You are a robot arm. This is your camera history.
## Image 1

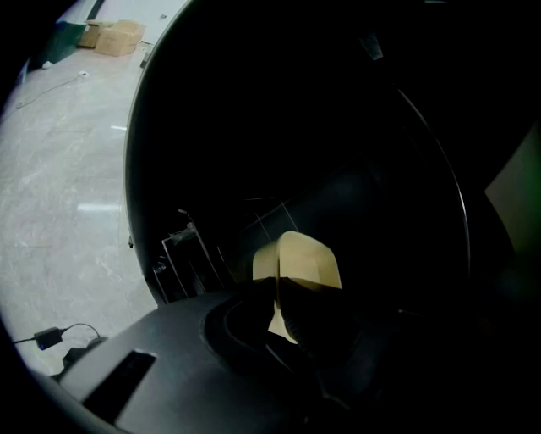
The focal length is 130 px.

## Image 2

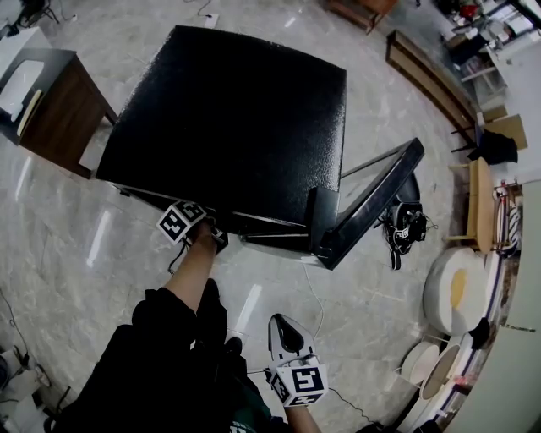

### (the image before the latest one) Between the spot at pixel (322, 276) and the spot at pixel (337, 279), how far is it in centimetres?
2.6 centimetres.

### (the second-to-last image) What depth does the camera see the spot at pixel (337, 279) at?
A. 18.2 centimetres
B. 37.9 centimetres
A. 18.2 centimetres

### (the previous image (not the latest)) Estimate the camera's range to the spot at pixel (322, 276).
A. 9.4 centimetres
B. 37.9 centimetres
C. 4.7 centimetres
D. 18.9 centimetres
D. 18.9 centimetres

